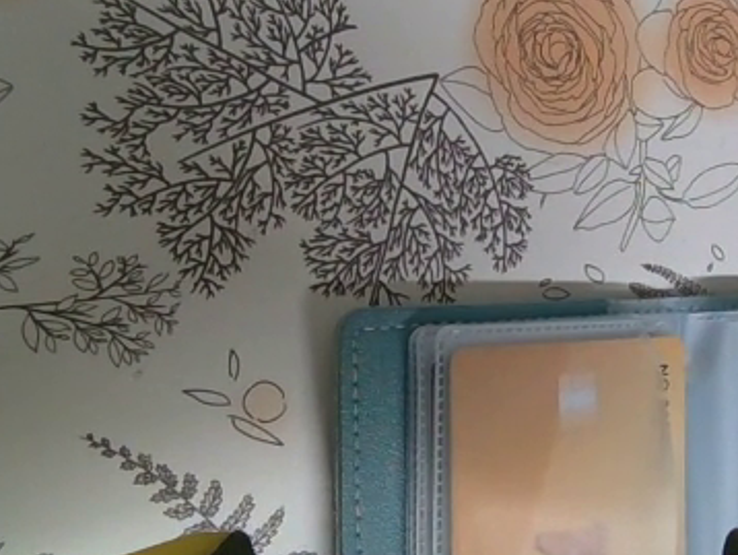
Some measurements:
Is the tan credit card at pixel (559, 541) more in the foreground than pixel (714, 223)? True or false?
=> True
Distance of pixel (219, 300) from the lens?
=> Around 14.0 cm.
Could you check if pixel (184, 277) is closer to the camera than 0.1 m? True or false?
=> False
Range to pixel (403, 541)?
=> Its depth is about 14.2 cm.
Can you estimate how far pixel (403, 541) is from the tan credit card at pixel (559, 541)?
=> roughly 3.0 cm
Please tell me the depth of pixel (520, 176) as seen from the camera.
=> It's about 15.9 cm away.
